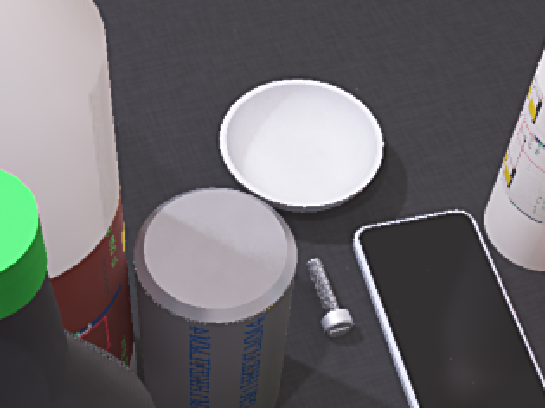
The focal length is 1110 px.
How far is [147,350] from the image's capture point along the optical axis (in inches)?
18.97

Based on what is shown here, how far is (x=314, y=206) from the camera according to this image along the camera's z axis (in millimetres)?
583

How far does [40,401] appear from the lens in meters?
0.273

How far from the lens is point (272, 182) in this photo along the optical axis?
61.8 centimetres

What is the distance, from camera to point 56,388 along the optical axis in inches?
10.85
